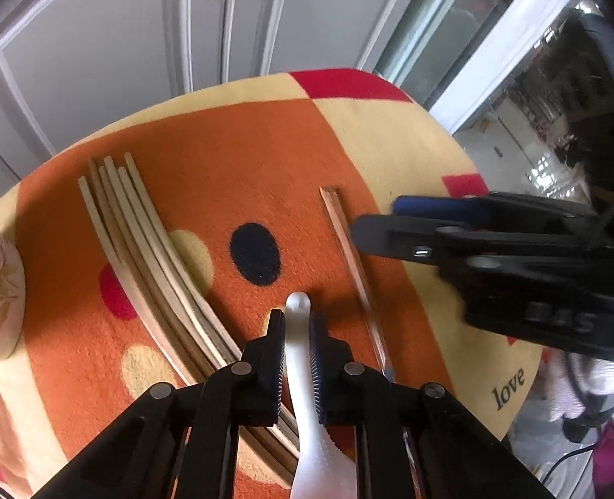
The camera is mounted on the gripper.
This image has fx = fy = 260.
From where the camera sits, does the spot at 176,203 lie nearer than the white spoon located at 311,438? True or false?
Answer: false
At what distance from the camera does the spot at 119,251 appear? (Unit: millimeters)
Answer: Roughly 116 millimeters.
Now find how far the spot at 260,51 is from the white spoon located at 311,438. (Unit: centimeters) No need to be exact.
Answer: roughly 56 centimeters
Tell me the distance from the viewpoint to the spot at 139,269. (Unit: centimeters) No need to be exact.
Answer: Roughly 12 centimeters.
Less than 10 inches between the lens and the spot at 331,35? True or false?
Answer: false
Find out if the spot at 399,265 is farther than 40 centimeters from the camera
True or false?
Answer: false
